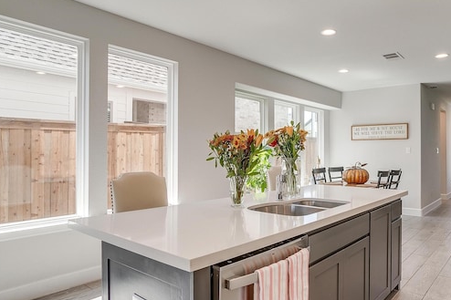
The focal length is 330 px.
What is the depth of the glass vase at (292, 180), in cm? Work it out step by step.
Opposite edges: (290, 157), (290, 198)
Physical size ≈ 28.2 cm
Apparent size = 198 − 157 = 41 px
Distance from the camera = focal length × physical size ÷ apparent size = 330 × 28.2 ÷ 41 = 227.0 cm
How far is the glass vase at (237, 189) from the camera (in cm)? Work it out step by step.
Opposite edges: (236, 176), (240, 206)
Physical size ≈ 18.2 cm
Apparent size = √((240 − 236)² + (206 − 176)²) = 30 px
Distance from the camera = focal length × physical size ÷ apparent size = 330 × 18.2 ÷ 30 = 200.2 cm
